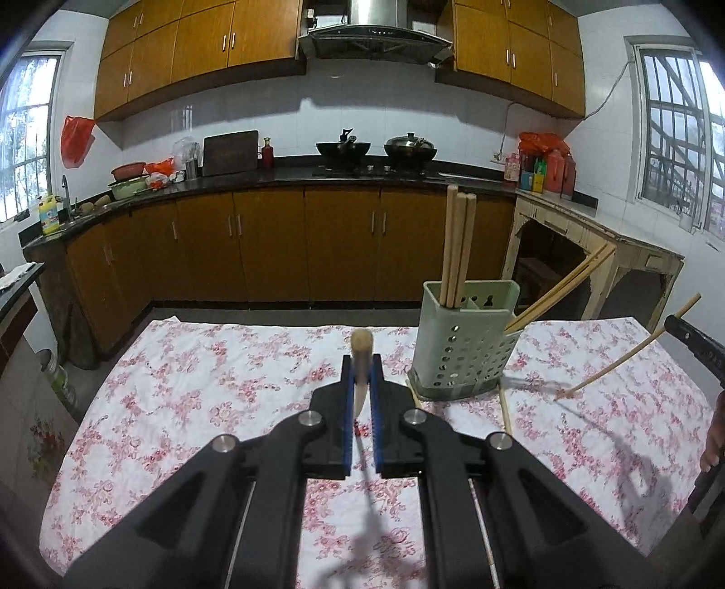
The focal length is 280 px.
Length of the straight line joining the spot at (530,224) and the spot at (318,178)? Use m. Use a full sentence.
The segment joining the spot at (530,224) and the spot at (318,178) has a length of 1.211 m.

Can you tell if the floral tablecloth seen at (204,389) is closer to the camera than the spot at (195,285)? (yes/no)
yes

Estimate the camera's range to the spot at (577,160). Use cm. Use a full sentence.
Seen from the camera, the spot at (577,160) lies at a depth of 145.4 cm.

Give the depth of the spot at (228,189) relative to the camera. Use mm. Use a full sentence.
Along the camera's viewing axis, the spot at (228,189) is 1241 mm out.

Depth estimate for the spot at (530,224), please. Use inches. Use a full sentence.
The camera is separated from the spot at (530,224) by 54.0 in.

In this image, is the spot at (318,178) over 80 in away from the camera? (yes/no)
no

